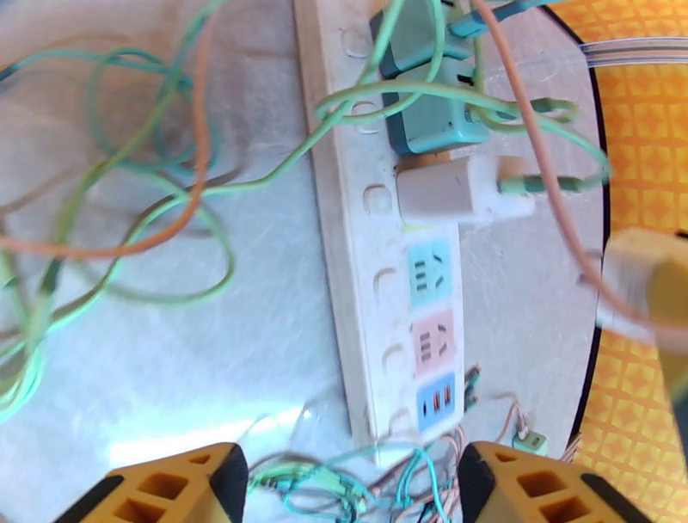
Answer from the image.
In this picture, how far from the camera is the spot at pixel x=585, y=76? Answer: I'd say 394 millimeters.
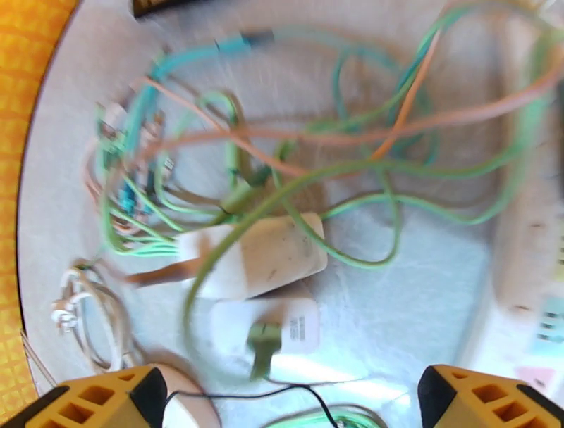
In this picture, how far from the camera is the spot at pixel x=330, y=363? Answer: I'd say 179 millimeters.
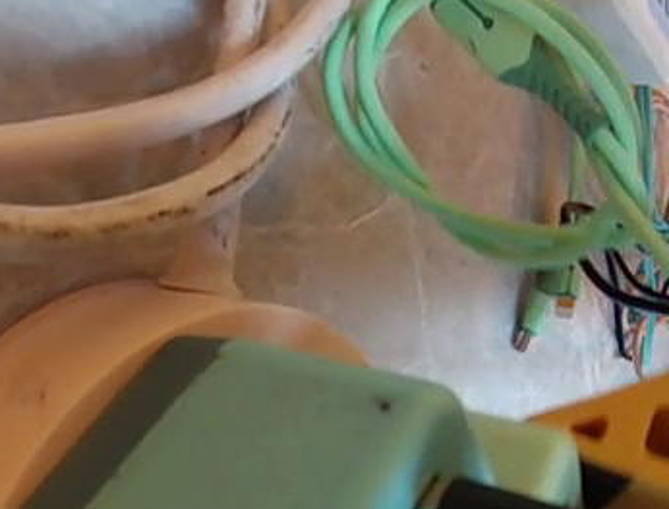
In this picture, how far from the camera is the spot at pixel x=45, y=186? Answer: I'd say 123 millimeters.
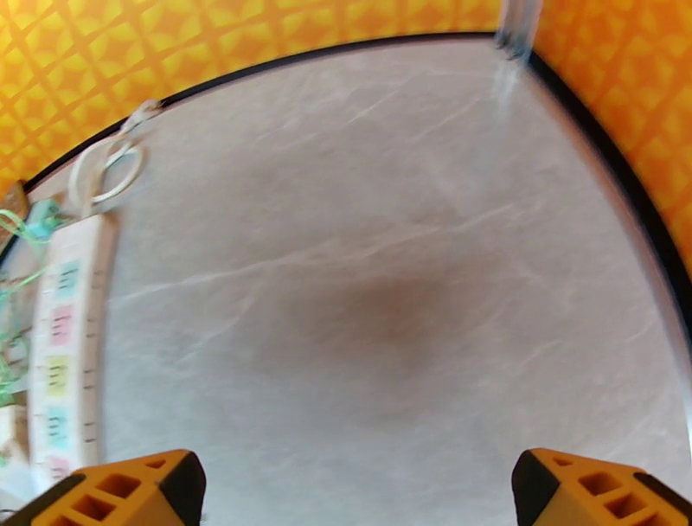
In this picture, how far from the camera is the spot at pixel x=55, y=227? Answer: I'd say 294 millimeters.
